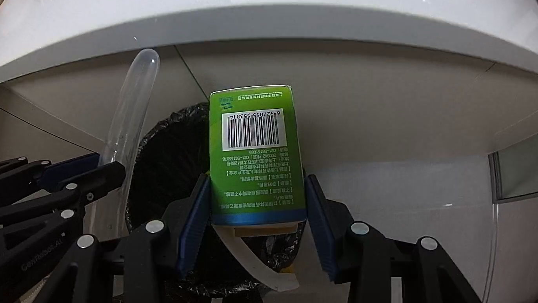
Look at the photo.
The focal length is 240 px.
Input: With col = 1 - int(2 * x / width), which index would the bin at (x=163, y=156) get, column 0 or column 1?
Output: column 1
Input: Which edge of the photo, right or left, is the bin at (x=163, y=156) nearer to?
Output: left
